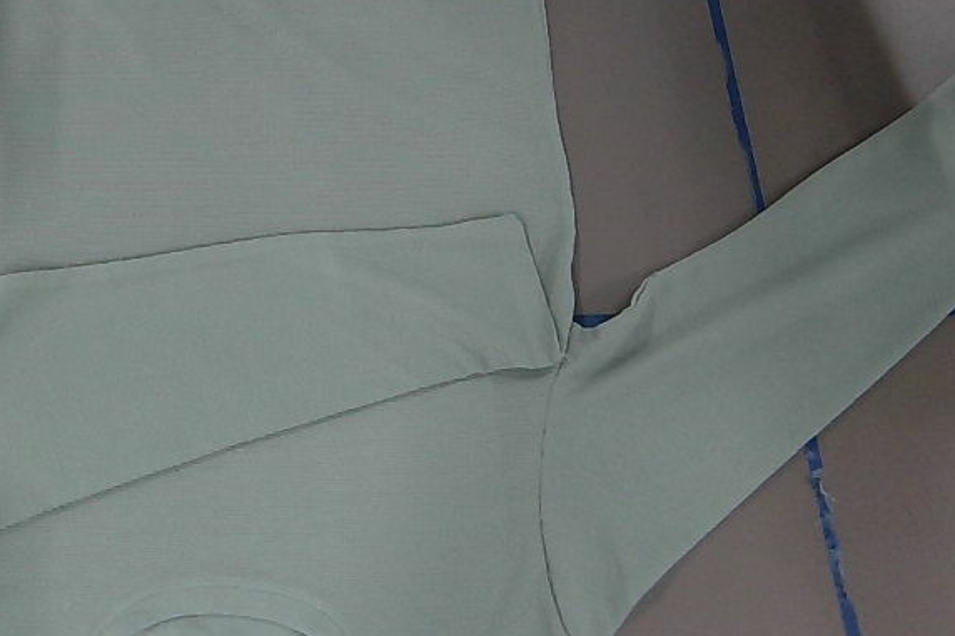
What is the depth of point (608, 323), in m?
0.833
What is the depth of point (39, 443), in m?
0.789
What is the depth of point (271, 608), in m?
0.752
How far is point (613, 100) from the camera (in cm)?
92.9
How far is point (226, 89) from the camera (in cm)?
91.7
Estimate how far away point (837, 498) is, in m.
0.806
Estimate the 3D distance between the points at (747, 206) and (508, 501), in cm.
30.3
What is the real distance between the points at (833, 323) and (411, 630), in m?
0.385
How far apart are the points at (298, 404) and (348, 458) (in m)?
0.050
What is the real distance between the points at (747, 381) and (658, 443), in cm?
8.4
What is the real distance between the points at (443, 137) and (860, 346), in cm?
34.2
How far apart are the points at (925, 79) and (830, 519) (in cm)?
38.5
